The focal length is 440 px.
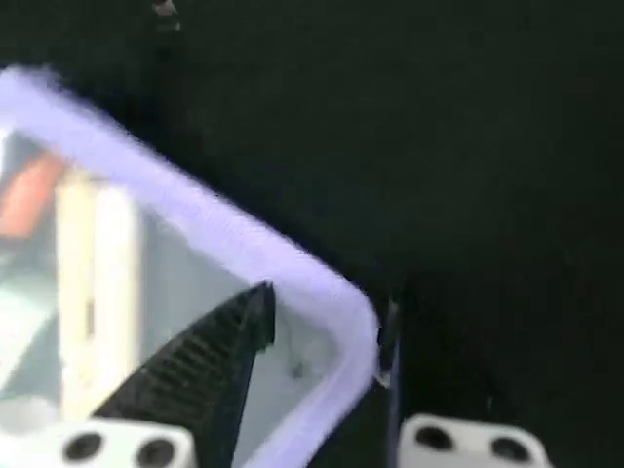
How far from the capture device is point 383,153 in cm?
12.0

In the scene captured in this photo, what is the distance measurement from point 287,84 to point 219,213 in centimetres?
4.0

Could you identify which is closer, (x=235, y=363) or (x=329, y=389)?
(x=235, y=363)

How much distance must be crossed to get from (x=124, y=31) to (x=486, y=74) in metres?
0.09

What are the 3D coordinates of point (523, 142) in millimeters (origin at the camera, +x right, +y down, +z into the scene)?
(58, -23, 119)

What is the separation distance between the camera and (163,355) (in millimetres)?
98

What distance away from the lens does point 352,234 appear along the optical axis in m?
0.13

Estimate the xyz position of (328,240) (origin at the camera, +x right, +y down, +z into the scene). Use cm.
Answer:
(0.6, 0.3, 13.0)

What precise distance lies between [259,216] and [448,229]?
54 mm

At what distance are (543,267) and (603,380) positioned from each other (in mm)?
46

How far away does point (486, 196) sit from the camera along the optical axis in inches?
4.84

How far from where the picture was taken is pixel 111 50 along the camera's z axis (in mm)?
117

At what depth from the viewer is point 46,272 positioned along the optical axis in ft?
0.43

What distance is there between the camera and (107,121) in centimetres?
12.2

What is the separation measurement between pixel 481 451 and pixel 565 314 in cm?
8.0

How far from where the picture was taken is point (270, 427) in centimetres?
14.9

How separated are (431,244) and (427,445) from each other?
6.3 cm

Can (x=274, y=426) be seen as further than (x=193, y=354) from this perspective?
Yes

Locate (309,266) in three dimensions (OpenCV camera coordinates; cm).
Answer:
(0.1, 1.1, 13.0)

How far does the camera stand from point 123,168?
0.12m

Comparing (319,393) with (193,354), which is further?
(319,393)
